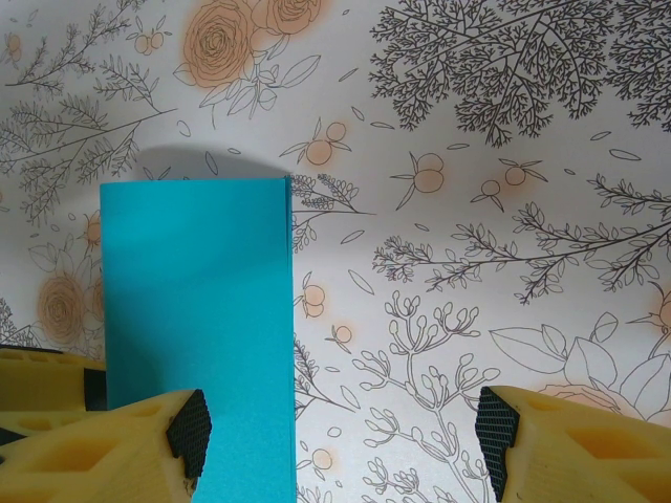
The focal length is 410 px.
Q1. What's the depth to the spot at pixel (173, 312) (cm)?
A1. Approximately 17.8 cm.

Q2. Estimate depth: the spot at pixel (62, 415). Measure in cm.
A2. Approximately 14.9 cm.

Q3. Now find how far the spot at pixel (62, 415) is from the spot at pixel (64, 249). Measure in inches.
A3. Approximately 4.6 in.

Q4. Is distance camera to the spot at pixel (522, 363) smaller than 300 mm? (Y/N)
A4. Y.

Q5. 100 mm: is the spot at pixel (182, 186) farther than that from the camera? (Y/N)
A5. Y.

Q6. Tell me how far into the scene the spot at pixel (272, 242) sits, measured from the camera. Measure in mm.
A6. Approximately 175 mm.

